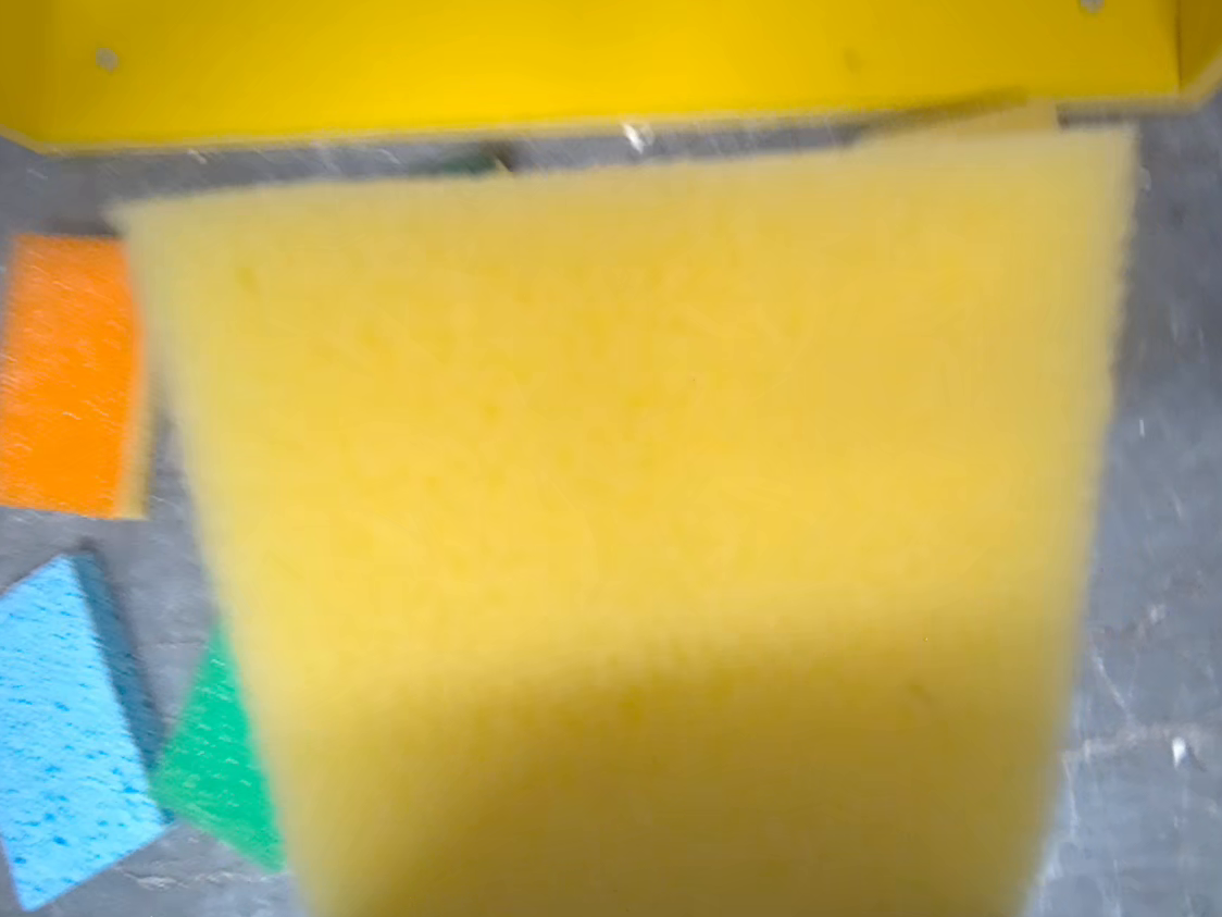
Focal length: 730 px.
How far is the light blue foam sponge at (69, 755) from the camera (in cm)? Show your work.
Actual span ~ 12.2 cm
Endpoints: (13, 587), (106, 866)
Apparent span = sqrt((106 - 13)**2 + (866 - 587)**2) = 294 px
Distance = focal length * actual span / apparent span = 730 * 12.2 / 294 = 30.3 cm
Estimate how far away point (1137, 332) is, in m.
0.277
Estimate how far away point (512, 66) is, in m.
0.311
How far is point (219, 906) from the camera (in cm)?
31.8
